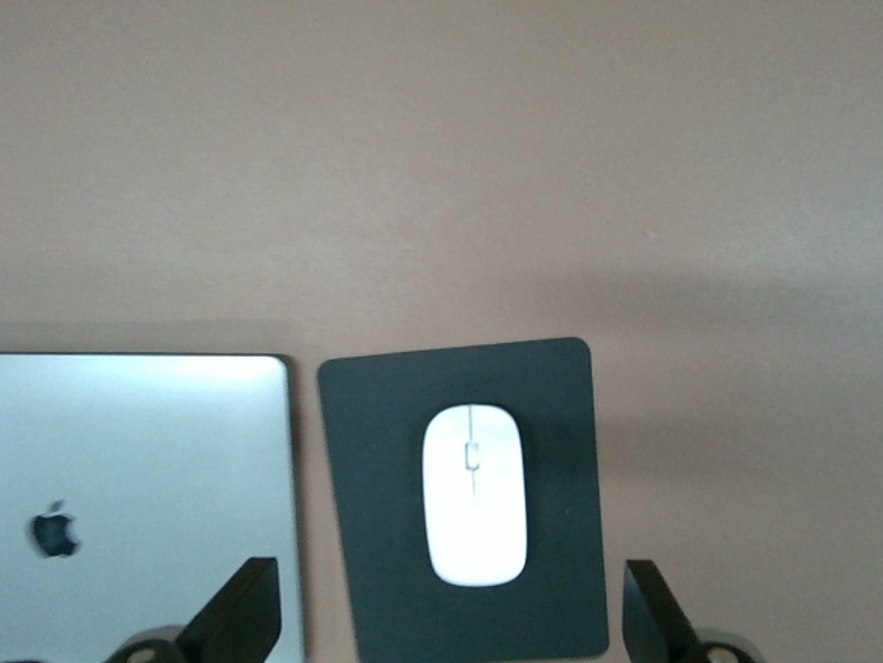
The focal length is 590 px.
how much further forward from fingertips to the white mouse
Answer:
18.3 cm forward.
